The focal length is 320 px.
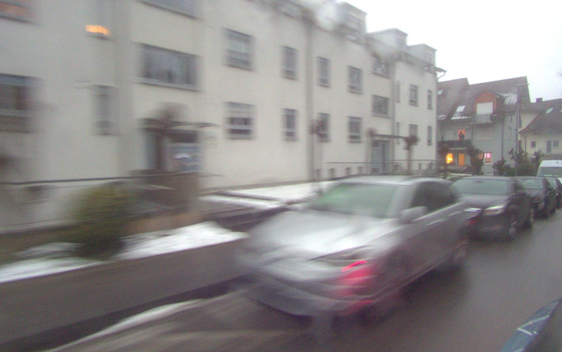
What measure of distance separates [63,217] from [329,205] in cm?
397

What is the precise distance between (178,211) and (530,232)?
28.5ft

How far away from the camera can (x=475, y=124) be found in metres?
38.7

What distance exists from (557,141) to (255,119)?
6210 centimetres

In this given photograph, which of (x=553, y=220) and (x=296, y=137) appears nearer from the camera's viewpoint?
(x=553, y=220)

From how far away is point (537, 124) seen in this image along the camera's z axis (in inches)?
2358

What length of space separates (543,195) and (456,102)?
1335 inches

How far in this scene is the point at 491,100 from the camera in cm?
3763

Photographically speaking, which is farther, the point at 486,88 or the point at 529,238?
the point at 486,88

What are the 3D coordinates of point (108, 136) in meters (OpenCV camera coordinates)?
(-5.27, -1.16, 9.59)

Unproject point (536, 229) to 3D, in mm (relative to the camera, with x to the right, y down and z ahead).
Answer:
(7178, 1429, 9329)

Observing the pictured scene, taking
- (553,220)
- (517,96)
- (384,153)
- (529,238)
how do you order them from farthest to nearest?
(517,96)
(384,153)
(553,220)
(529,238)

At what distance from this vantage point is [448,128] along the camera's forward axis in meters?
41.0

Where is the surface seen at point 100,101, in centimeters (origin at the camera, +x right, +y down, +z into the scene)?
(-554, -220, 961)

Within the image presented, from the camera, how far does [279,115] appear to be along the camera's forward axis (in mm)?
14447

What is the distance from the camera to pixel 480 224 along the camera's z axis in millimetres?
7465

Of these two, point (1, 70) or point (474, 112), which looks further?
point (474, 112)

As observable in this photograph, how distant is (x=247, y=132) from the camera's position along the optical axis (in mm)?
13482

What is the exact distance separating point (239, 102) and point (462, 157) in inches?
1423

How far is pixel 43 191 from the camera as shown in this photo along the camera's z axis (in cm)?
868

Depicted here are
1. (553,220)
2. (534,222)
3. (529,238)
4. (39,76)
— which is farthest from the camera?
(553,220)

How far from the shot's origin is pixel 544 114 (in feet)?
194

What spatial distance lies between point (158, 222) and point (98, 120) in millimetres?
4853
